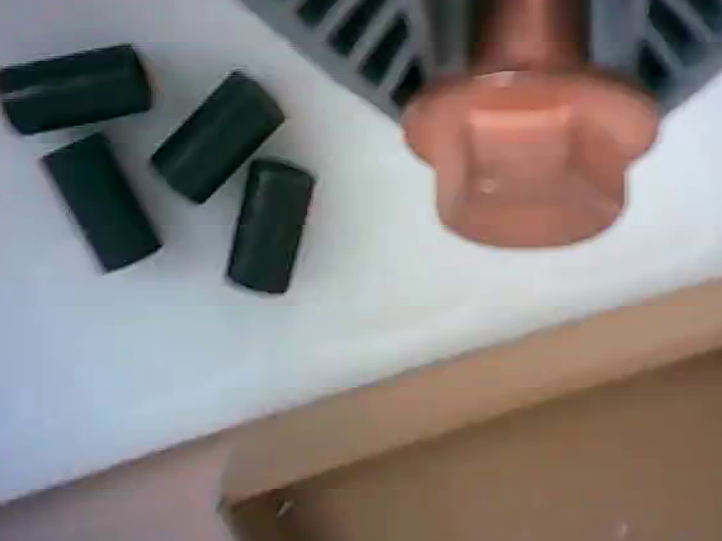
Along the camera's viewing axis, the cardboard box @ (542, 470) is 30 centimetres out.
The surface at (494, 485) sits 30 centimetres from the camera.
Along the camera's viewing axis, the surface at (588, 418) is 30 centimetres out.
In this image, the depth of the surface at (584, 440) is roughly 30 centimetres.
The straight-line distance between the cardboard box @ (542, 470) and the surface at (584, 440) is 3 centimetres.
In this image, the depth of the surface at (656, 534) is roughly 29 centimetres.
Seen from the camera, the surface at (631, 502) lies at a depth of 30 centimetres.
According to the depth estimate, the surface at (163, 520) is 30 centimetres from the camera.
